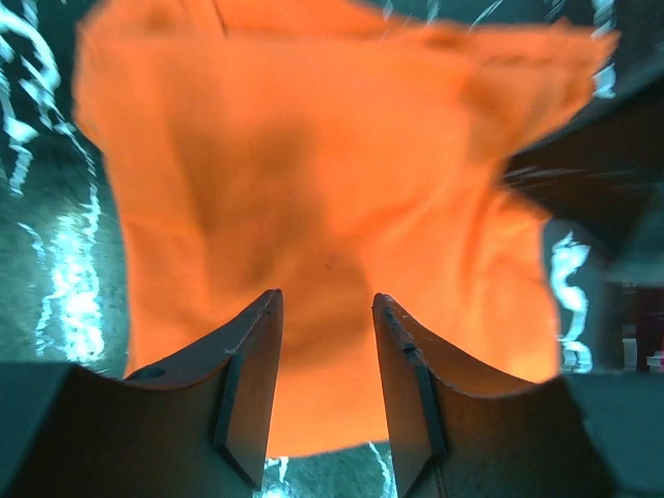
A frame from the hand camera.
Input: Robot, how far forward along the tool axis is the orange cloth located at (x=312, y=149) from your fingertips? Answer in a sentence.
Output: Along where the gripper points, the separation between its tips and the orange cloth located at (x=312, y=149) is 5.8 centimetres.
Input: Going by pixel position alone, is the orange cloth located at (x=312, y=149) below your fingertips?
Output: No.
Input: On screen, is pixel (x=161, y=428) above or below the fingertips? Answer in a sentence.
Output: Pixel (x=161, y=428) appears below the fingertips in the camera image.
